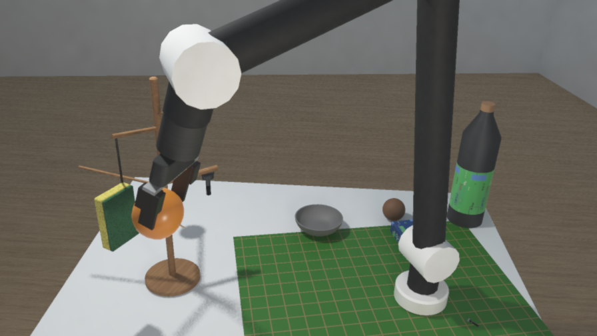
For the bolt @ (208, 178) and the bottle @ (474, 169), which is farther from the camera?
the bottle
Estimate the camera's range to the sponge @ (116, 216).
approx. 0.880 meters
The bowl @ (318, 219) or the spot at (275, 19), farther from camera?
the bowl @ (318, 219)
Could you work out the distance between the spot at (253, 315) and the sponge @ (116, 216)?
approx. 0.330 meters
